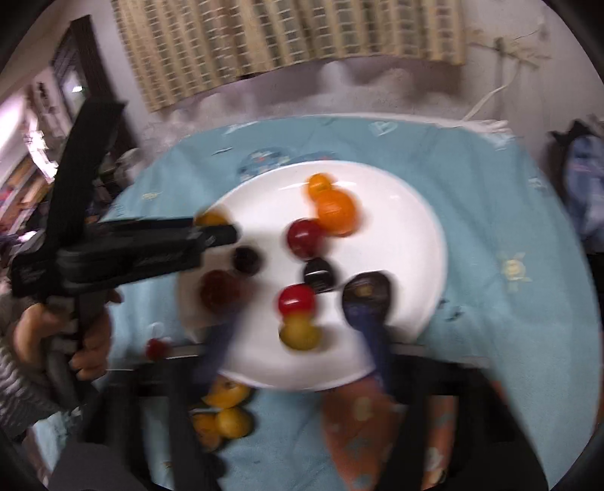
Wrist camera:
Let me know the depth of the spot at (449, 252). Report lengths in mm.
From where the picture was taken, the spot at (449, 252) is about 186 mm away.
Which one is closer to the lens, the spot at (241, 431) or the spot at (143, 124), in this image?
Of the spot at (241, 431) and the spot at (143, 124), the shallower in depth is the spot at (241, 431).
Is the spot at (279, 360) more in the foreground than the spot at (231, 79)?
Yes
